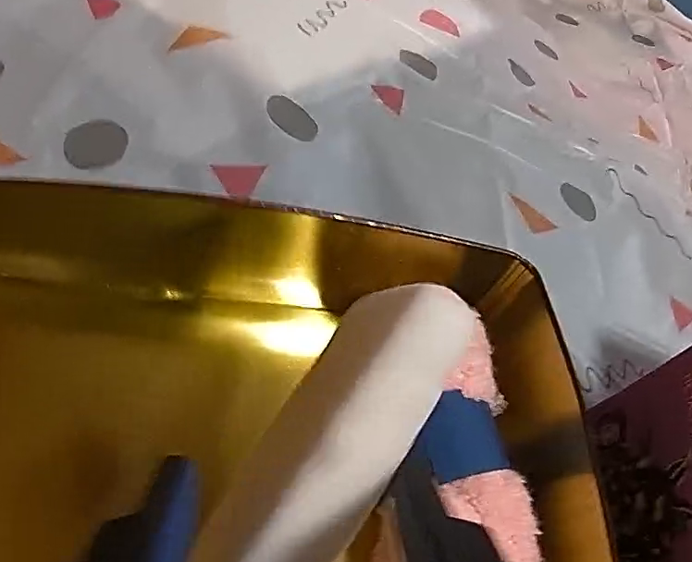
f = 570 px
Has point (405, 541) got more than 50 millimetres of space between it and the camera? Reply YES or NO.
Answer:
YES
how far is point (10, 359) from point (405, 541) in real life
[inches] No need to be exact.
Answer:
Roughly 6 inches in a straight line.
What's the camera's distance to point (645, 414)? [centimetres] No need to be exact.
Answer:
The camera is 19 centimetres from point (645, 414).
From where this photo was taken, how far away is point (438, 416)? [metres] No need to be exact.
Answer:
Somewhere near 0.18 metres.
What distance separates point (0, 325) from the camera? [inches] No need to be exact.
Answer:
Close to 7 inches.
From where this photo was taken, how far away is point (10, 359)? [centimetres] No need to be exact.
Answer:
Roughly 18 centimetres from the viewpoint.
